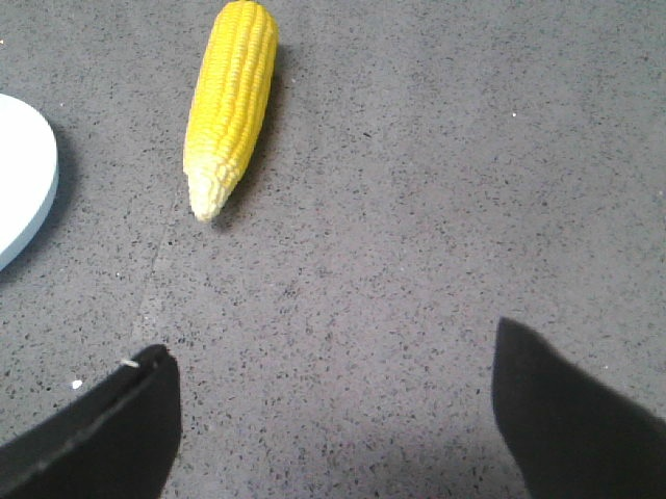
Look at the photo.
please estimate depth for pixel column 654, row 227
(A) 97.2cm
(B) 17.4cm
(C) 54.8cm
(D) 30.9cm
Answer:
(D) 30.9cm
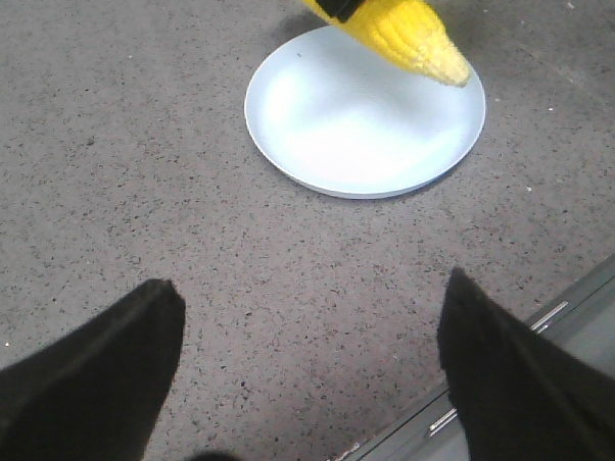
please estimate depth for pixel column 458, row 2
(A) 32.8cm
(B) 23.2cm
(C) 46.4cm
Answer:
(C) 46.4cm
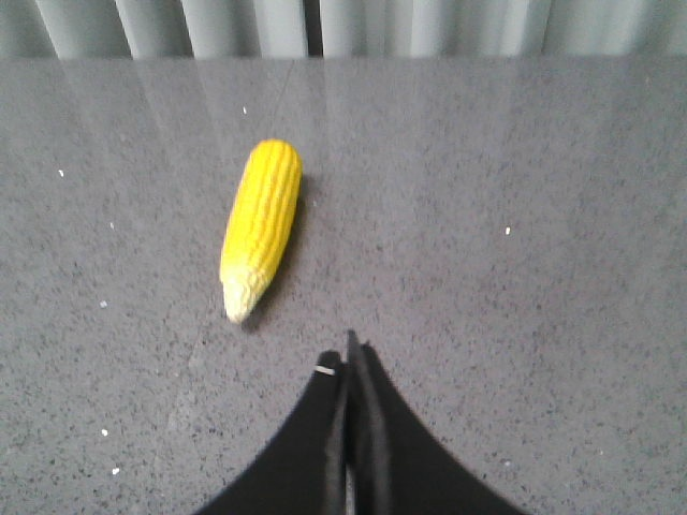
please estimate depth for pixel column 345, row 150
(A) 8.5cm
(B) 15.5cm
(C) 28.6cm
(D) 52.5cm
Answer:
(D) 52.5cm
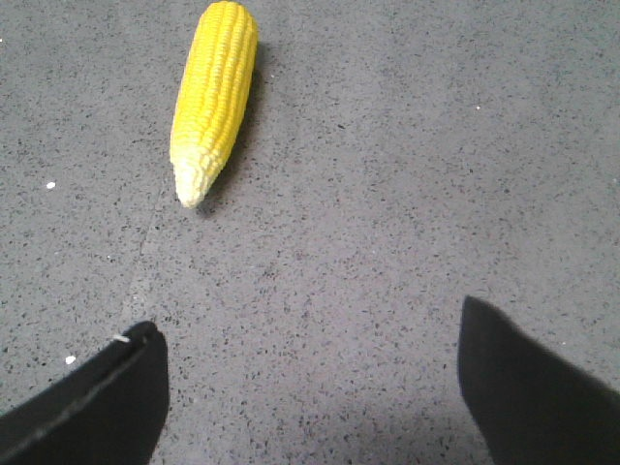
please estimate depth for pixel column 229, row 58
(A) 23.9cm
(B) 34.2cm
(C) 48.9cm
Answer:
(B) 34.2cm
